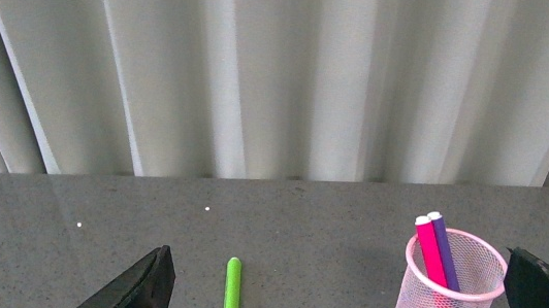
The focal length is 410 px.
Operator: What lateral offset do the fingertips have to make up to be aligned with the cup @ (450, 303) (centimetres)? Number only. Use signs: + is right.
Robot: 11.9
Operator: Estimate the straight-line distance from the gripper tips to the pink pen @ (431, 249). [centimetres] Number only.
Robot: 29.2
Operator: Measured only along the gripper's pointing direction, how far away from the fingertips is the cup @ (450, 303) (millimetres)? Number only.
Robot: 168
